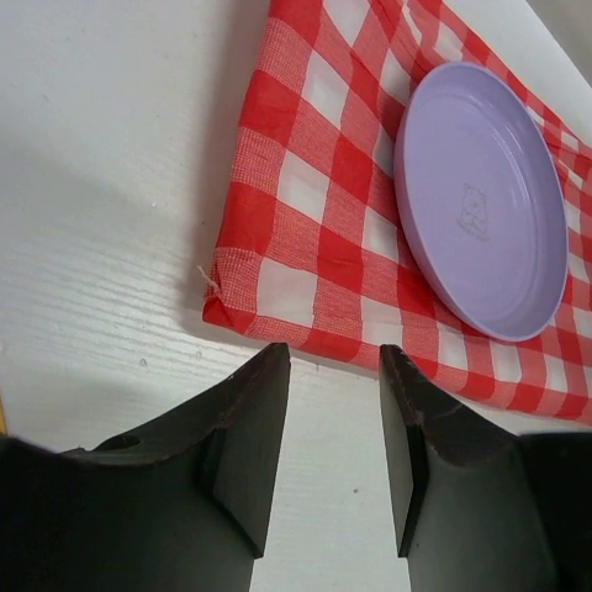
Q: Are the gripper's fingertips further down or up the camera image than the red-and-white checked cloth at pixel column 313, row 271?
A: down
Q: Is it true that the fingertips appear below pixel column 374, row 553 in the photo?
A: no
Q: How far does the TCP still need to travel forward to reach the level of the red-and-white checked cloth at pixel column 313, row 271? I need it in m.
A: 0.079
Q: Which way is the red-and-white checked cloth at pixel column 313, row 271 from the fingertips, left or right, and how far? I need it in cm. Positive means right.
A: -1.6
